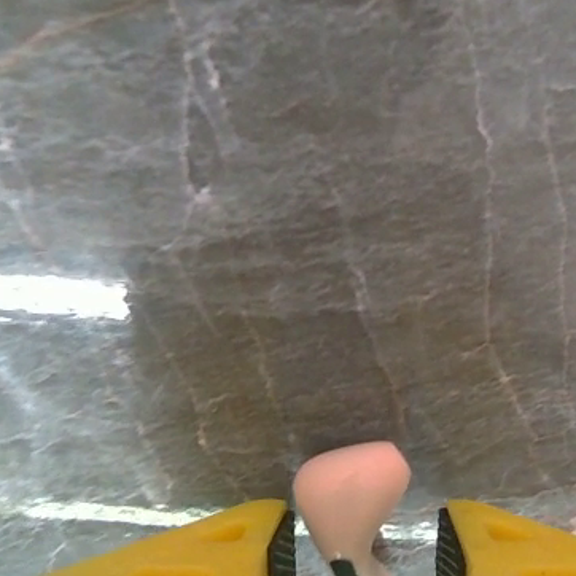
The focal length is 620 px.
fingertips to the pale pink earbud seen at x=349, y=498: 0.8 centimetres
